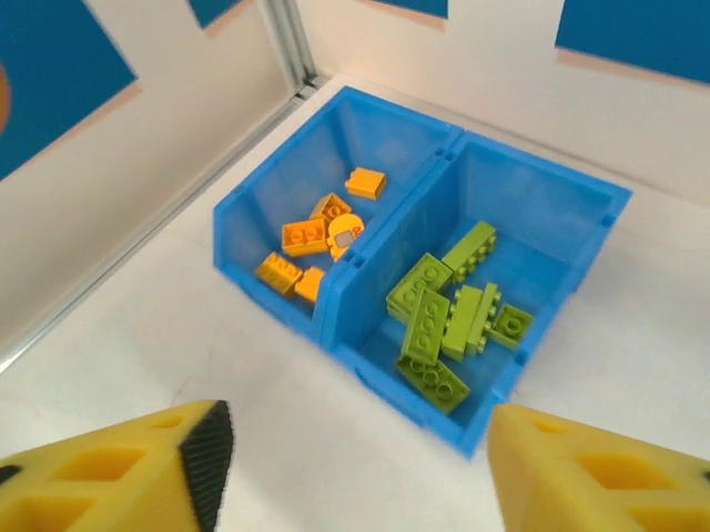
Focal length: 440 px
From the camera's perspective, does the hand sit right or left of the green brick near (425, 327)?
left
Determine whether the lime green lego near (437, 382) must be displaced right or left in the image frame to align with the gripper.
left
